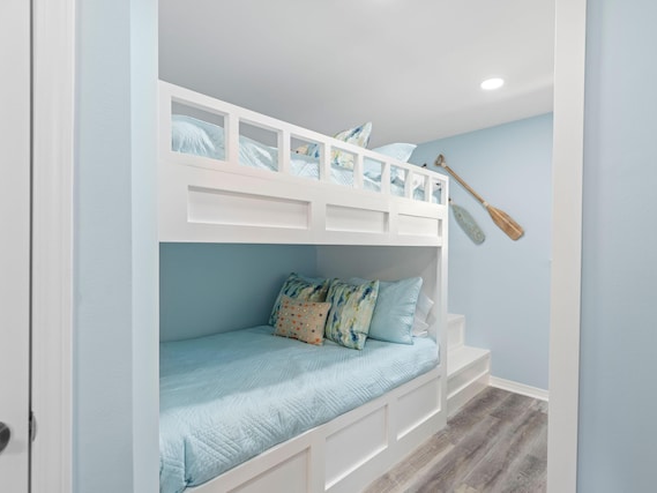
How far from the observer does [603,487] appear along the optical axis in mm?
686

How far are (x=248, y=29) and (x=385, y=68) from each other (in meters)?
0.81

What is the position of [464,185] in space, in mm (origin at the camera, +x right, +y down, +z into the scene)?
(1346, -600, 3103)

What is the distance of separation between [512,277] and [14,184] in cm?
315

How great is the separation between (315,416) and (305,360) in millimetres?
395

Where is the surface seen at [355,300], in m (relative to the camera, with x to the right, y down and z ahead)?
(0.19, 0.37, 2.21)

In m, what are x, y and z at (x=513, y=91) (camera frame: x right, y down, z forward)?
(1.32, -1.10, 2.23)

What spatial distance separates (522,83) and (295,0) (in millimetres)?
1612

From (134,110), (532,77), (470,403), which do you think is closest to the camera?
(134,110)

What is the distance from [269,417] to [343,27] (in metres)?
1.82

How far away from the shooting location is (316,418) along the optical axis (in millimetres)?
1453

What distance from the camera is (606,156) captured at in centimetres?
68

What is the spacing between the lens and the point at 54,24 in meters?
0.67

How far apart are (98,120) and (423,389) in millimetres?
2158

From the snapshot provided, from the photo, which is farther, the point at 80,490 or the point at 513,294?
the point at 513,294

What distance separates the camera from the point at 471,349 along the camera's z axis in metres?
3.01

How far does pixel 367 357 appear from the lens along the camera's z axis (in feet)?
6.22

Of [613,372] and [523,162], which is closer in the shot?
[613,372]

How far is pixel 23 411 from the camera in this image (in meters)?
0.65

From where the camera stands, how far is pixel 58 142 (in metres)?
0.67

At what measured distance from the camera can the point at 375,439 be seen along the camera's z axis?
1774mm

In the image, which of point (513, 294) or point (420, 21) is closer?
point (420, 21)

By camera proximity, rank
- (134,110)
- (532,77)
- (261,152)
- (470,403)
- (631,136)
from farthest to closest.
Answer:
(470,403) > (532,77) > (261,152) > (134,110) > (631,136)
